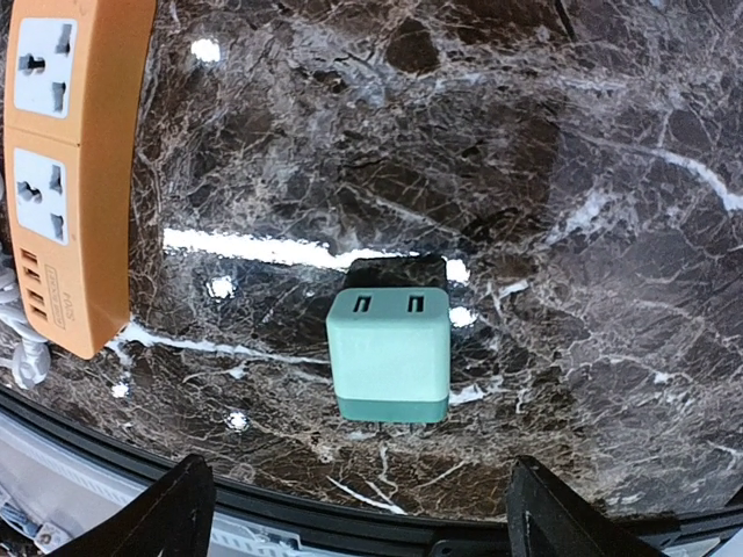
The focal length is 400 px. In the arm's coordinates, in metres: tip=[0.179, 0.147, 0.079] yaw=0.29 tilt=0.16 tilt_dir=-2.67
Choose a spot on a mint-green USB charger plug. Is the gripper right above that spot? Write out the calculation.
Mint-green USB charger plug: pixel (388, 333)
Where the gripper would land: (381, 378)
Gap right in the image ≈ 0.002 m
Gap up in the image ≈ 0.017 m
Image right, in the arm's axes = (cos(yaw), sin(yaw)) = (cos(0.29), sin(0.29)) = (0.958, 0.286)
Image up, in the arm's axes = (-sin(yaw), cos(yaw)) = (-0.286, 0.958)
Move = gap right × image right + gap up × image up = 0.002 × (0.958, 0.286) + 0.017 × (-0.286, 0.958) = (-0.003, 0.017) m
Target = tip + move = (0.179, 0.147) + (-0.003, 0.017) = (0.176, 0.164) m
Length of the move = √((-0.003)² + 0.017²) = 0.017 m
Lined up (within 0.02 m)? 0.017 < 0.02, so yes
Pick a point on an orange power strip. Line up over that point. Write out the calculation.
Orange power strip: pixel (76, 51)
Where the gripper would land: (381, 378)
Gap right in the image ≈ -0.095 m
Gap up in the image ≈ 0.113 m
Image right, in the arm's axes = (cos(yaw), sin(yaw)) = (cos(0.29), sin(0.29)) = (0.958, 0.286)
Image up, in the arm's axes = (-sin(yaw), cos(yaw)) = (-0.286, 0.958)
Move = gap right × image right + gap up × image up = -0.095 × (0.958, 0.286) + 0.113 × (-0.286, 0.958) = (-0.123, 0.081) m
Target = tip + move = (0.179, 0.147) + (-0.123, 0.081) = (0.056, 0.228) m
Length of the move = √((-0.123)² + 0.081²) = 0.147 m
Lined up before the move (within 0.02 m)? 0.147 ≥ 0.02, so no
